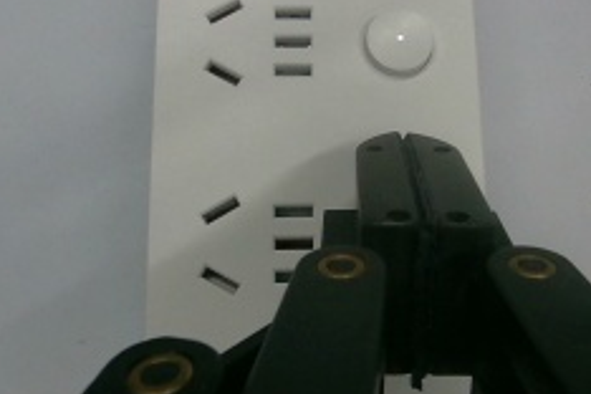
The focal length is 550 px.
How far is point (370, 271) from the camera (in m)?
0.07
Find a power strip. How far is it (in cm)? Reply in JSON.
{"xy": [316, 94], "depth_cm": 11.3}
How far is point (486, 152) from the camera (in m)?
0.15
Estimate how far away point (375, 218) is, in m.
0.08
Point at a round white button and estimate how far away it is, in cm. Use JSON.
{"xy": [400, 41], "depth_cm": 11.4}
